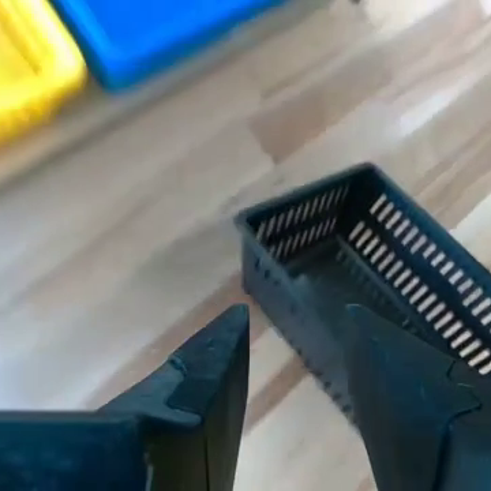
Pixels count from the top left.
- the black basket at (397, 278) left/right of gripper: Right.
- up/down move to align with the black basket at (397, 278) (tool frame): 68 mm down.
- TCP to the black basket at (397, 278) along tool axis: 185 mm.
